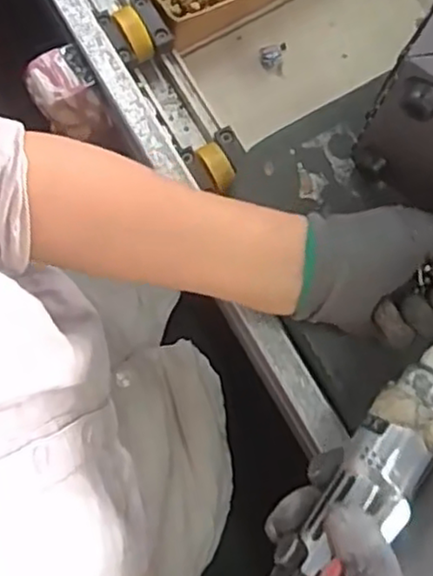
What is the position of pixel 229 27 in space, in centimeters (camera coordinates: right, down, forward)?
(1.2, -24.1, 60.7)

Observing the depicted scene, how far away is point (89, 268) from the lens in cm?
42.4

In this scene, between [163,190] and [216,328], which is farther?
[216,328]

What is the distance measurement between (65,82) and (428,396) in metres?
0.35

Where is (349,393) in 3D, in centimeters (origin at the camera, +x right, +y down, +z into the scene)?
(9.6, 7.3, 51.6)

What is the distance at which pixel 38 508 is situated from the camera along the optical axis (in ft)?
1.17

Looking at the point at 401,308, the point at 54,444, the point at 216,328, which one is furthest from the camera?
the point at 216,328

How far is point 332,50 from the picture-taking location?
0.61m

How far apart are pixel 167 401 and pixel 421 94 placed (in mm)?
318

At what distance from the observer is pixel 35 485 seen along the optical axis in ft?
1.18

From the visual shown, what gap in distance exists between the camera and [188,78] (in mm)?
569

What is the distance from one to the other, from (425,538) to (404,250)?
15.3 centimetres

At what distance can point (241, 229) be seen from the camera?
40.4 centimetres

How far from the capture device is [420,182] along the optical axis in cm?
46.5

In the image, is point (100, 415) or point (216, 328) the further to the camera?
point (216, 328)

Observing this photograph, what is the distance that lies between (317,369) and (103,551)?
182 mm

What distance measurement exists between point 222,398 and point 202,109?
0.26m

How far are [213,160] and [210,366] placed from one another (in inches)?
7.72

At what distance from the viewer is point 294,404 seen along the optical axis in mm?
480

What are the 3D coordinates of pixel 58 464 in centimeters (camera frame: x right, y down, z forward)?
(-8.3, 9.0, 37.9)

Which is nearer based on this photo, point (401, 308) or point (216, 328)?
point (401, 308)

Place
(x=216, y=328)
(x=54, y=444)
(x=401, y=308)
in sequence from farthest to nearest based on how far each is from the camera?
(x=216, y=328) → (x=401, y=308) → (x=54, y=444)

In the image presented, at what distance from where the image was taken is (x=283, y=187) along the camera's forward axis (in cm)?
49.3
